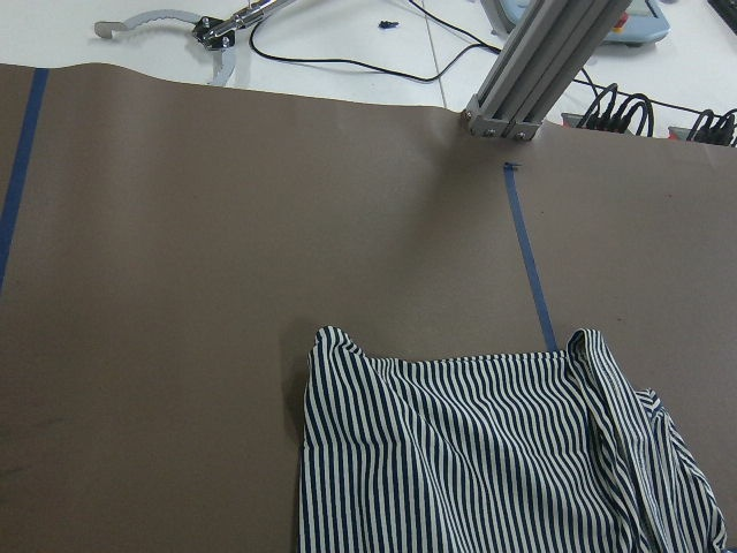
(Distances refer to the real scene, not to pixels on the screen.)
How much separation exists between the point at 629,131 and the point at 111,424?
68.0 cm

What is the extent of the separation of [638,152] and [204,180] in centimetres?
44.5

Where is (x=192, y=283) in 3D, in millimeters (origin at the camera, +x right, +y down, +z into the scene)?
(-124, 3, 377)

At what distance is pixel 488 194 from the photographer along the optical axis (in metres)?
0.485

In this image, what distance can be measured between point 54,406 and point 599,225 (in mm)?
463

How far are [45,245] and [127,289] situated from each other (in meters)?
0.063

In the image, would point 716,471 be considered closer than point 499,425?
No

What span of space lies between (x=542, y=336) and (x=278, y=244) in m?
0.223

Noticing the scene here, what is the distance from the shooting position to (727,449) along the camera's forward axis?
43.1 cm

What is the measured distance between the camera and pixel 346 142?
47.0 cm

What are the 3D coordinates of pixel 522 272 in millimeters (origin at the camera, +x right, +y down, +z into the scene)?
(130, -6, 455)

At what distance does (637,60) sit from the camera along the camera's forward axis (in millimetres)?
836

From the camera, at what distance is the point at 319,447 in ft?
1.142

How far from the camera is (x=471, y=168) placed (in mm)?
494

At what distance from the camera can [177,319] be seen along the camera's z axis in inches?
14.29

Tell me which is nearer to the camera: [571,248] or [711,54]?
[571,248]

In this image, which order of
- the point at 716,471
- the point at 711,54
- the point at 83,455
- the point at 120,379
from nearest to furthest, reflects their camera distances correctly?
the point at 83,455 → the point at 120,379 → the point at 716,471 → the point at 711,54

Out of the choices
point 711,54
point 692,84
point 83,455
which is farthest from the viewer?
point 711,54

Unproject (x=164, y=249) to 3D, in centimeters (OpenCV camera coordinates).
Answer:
(-14.6, -2.2, 38.3)

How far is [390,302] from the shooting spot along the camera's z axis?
412 millimetres

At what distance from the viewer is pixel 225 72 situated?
594 millimetres

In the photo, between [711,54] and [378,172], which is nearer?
[378,172]

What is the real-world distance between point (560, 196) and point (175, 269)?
0.350 m
